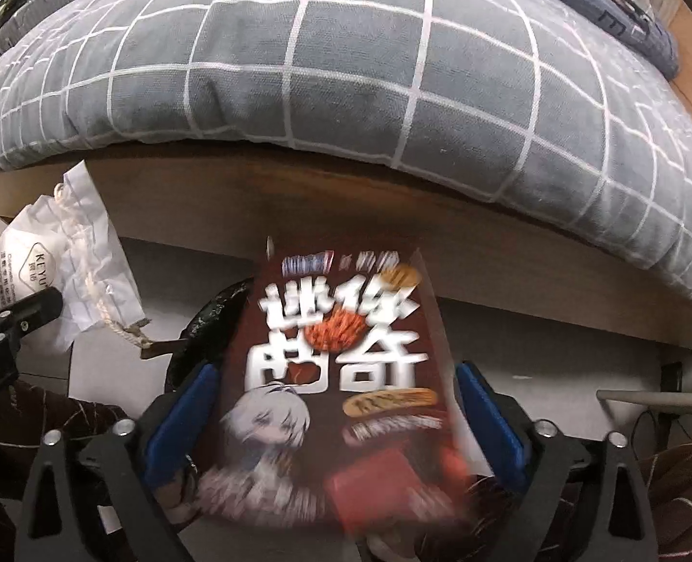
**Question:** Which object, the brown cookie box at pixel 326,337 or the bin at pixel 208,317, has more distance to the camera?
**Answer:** bin

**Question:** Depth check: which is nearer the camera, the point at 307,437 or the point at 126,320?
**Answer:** point at 307,437

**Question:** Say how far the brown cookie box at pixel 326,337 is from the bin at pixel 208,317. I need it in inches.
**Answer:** 8.9

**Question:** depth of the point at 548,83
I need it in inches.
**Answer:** 3.3

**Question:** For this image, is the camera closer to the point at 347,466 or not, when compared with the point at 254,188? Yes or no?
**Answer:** yes

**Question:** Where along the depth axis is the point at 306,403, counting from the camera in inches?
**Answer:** 3.7

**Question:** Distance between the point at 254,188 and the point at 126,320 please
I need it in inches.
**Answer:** 4.6

